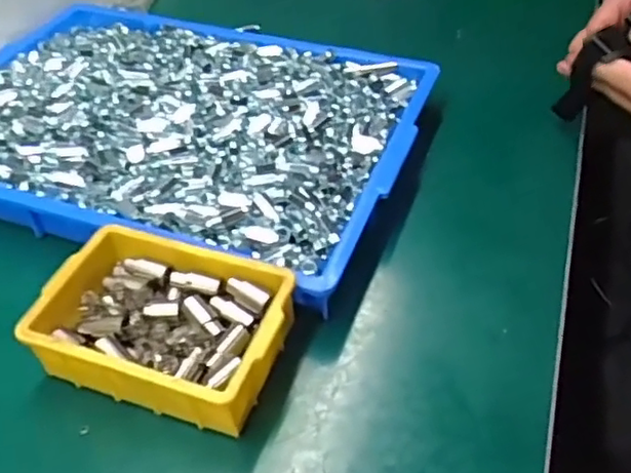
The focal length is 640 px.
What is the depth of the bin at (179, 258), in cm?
42.2
